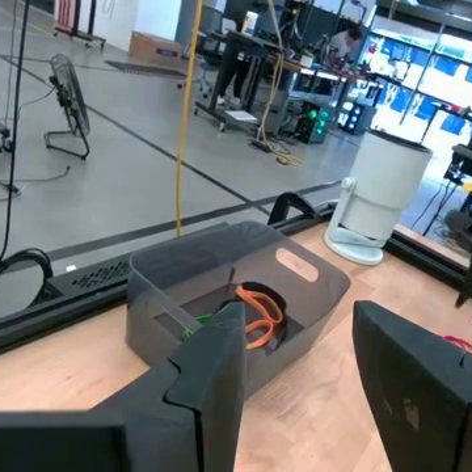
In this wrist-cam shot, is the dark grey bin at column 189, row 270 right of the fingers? no
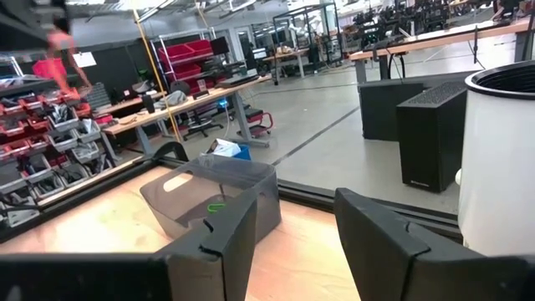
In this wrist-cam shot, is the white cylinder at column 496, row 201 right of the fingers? yes
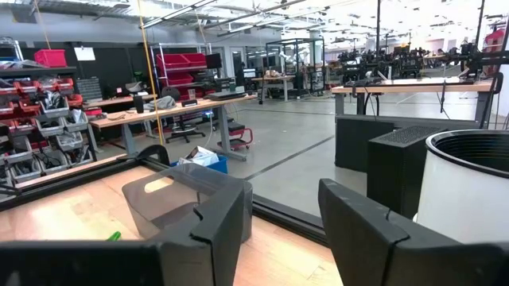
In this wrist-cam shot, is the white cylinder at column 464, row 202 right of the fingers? yes
